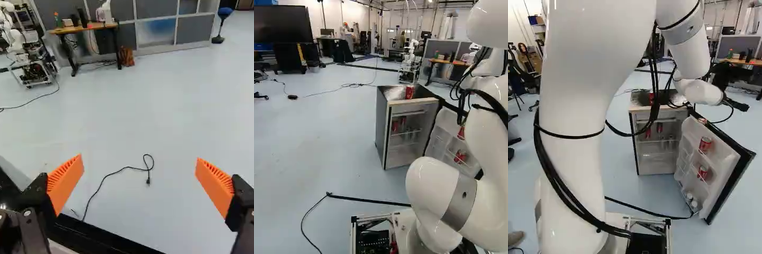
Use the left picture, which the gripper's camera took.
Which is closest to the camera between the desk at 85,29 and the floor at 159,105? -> the floor
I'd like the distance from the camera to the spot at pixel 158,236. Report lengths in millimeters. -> 859 millimeters
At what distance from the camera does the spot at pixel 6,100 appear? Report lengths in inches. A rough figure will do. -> 94 inches
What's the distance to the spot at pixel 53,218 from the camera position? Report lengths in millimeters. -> 124 millimeters
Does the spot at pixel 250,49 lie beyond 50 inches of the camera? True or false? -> true
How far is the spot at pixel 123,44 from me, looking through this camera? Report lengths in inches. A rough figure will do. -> 122 inches
